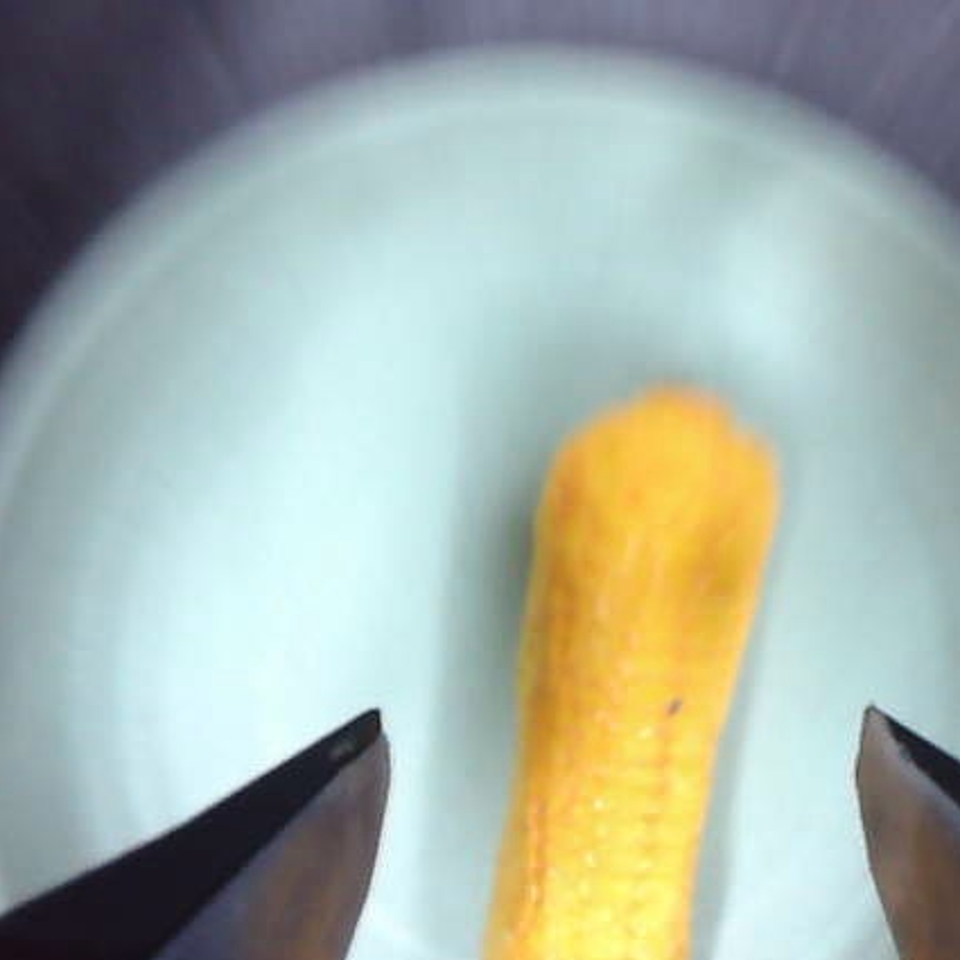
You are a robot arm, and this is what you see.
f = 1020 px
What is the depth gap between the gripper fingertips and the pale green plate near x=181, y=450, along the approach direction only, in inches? 2.2 inches or so.
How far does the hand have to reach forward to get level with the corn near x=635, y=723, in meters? 0.022 meters ahead.
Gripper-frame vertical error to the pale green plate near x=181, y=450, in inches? You'd move 0.9 inches up.
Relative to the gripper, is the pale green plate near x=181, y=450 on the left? Yes
